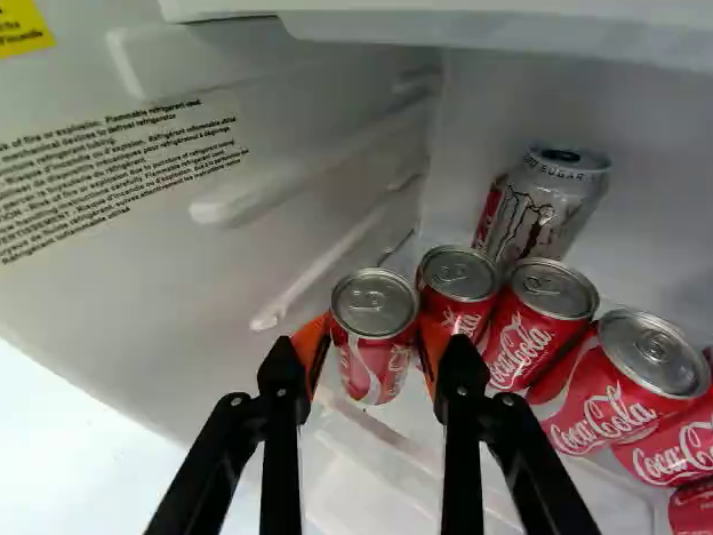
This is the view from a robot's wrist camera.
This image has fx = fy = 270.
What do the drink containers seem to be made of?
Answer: They seem to be made of thin metal, probably aluminum.
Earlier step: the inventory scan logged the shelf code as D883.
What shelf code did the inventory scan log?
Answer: Shelf code D883
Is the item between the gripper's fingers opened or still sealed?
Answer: It is still sealed, with its tab lying flat on the lid.
The silver can near column 547, row 201 to the small red can near column 376, row 325, how far? Roughly is fine. Spell it out.
Answer: fifteen centimetres
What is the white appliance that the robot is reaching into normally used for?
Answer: It is a refrigerator, used for keeping food and drinks cold.
I need to know which of the spot at column 131, row 477 and the small red can near column 376, row 325 is farther from the camera.
Answer: the spot at column 131, row 477
